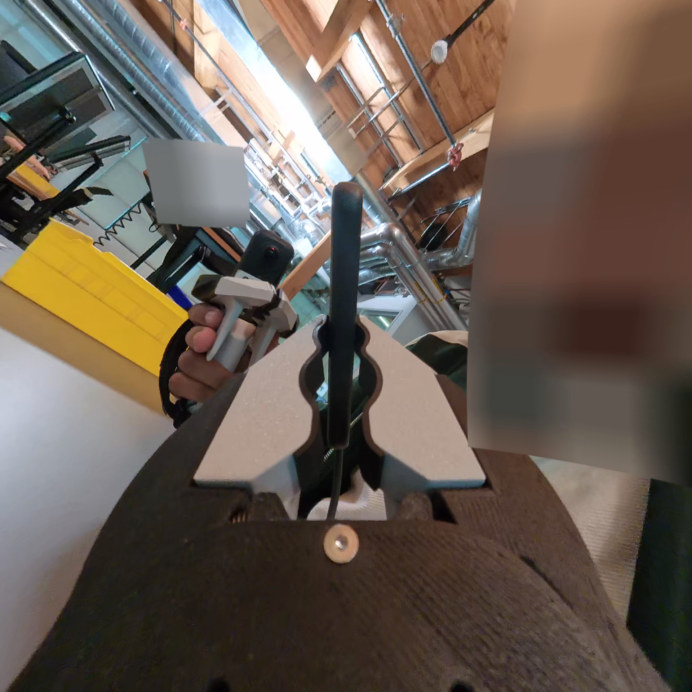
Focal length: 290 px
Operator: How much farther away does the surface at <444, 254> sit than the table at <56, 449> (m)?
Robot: 2.76 m.
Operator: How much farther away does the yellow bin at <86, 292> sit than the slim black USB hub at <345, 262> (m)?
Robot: 0.30 m.
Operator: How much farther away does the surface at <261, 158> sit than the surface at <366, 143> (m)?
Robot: 1.08 m.
